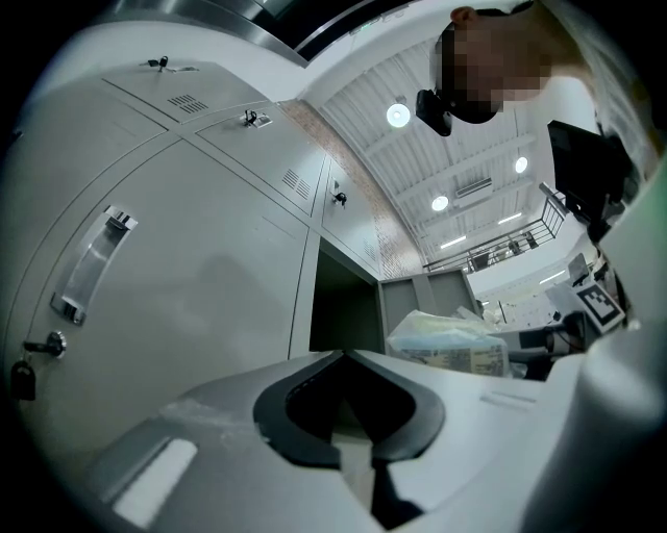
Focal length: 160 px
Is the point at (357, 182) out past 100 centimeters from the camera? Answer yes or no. Yes
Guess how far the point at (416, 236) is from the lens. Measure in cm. Somewhere near 471.1 centimeters.
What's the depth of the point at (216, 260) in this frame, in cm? That's 14.2 centimeters.
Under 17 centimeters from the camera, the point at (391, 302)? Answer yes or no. No
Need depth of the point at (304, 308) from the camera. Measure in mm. It's 213 millimeters away.
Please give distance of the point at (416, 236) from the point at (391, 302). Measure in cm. roughly 507.0 centimeters
